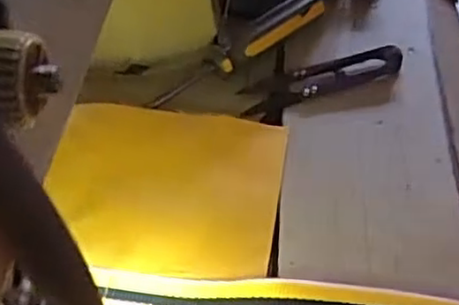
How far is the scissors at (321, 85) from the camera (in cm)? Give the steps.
Edges: (240, 115), (399, 48)
True size parallel to the image plane ≈ 10.2 cm
Size in the image = √((399 - 240)² + (115 - 48)²) = 173 px
Focal length ≈ 670 px
Distance = focal length × true size / size in the image = 670 × 10.2 / 173 = 39.5 cm
